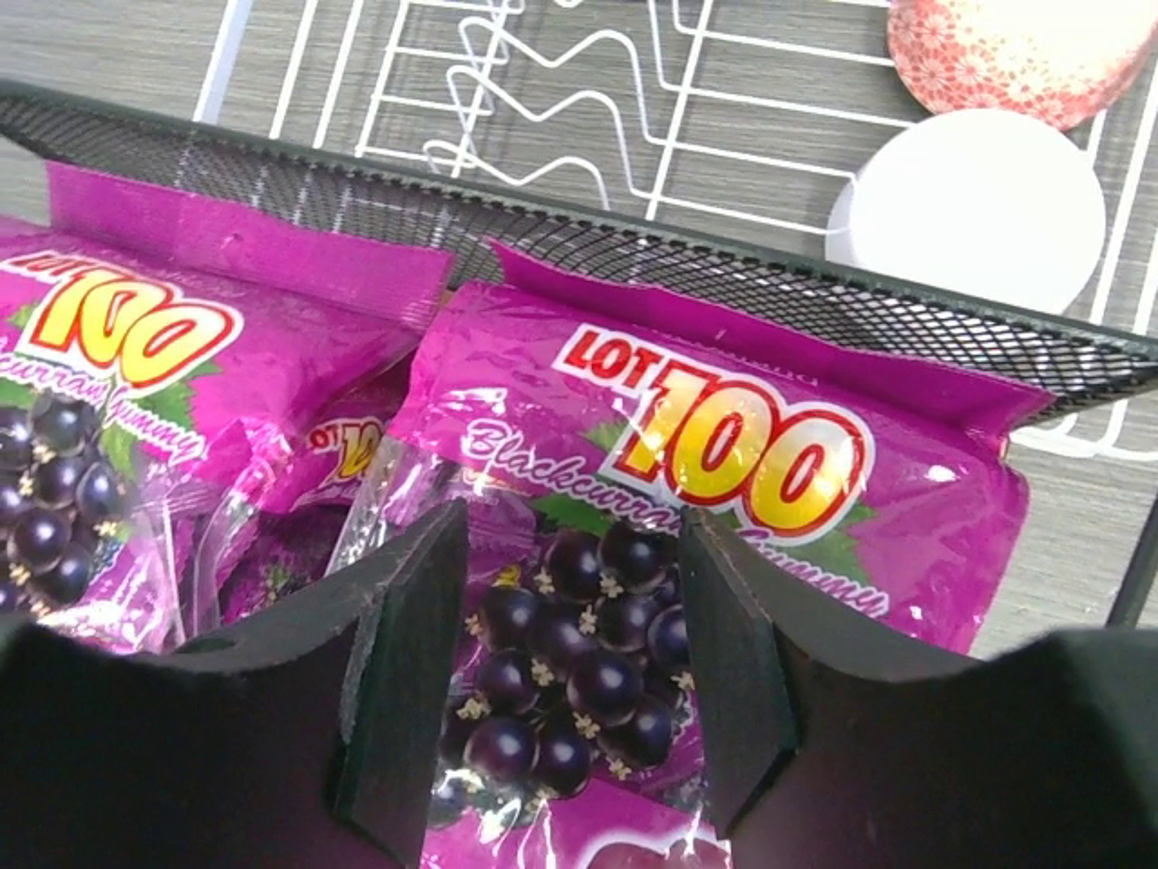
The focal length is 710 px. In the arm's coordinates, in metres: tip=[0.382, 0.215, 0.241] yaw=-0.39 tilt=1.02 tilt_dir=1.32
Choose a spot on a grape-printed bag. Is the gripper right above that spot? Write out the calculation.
Grape-printed bag: at (576, 406)
Going straight down, the gripper lands at: (568, 519)
Error right in the picture ≈ 0.002 m
Error up in the picture ≈ 0.024 m
Picture right, in the arm's axes = (cos(yaw), sin(yaw)) = (cos(-0.39), sin(-0.39)) = (0.925, -0.380)
Picture up, in the arm's axes = (-sin(yaw), cos(yaw)) = (0.380, 0.925)
Move = error right * picture right + error up * picture up = 0.002 * (0.925, -0.380) + 0.024 * (0.380, 0.925) = (0.011, 0.021) m
New position = tip + move = (0.382, 0.215) + (0.011, 0.021) = (0.393, 0.236) m
Distance to move = sqrt(0.011^2 + 0.021^2) = 0.024 m
Lined up (within 0.02 m)? 0.024 >= 0.02, so no
